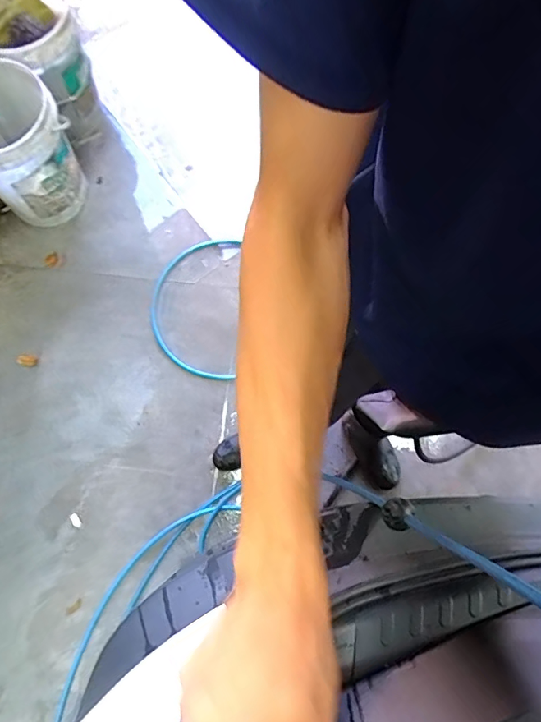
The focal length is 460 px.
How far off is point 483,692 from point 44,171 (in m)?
1.536

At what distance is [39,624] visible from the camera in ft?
3.885

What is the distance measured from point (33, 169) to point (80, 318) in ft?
1.386

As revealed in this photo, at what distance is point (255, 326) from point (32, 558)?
1288 millimetres

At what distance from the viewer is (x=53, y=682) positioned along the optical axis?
1.154 metres

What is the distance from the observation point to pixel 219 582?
24.58 inches

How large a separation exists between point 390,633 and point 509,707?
5.96 inches

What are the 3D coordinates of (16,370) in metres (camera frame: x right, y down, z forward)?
(-0.791, 0.036, 1.406)

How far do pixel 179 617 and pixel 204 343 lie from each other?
92.2cm

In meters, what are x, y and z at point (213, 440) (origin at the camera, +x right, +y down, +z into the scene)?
(-0.172, 0.239, 1.336)

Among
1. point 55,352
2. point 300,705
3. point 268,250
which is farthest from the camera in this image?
point 55,352

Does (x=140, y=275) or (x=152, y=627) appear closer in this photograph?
(x=152, y=627)

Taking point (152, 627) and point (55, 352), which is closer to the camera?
point (152, 627)

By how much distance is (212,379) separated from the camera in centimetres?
142.5

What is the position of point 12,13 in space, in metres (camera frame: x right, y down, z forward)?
(-0.732, -0.969, 1.372)

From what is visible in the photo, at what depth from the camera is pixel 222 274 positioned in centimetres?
152.8

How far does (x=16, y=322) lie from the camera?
1448 millimetres

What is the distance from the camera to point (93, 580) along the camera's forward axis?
1220 millimetres

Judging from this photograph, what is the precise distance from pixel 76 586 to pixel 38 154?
1.189 m

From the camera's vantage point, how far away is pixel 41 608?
1.196 meters

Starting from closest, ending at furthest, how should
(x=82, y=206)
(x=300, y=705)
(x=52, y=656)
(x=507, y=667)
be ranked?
(x=300, y=705) < (x=507, y=667) < (x=52, y=656) < (x=82, y=206)

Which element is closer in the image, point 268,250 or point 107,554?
point 268,250

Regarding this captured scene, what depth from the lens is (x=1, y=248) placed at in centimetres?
151.7
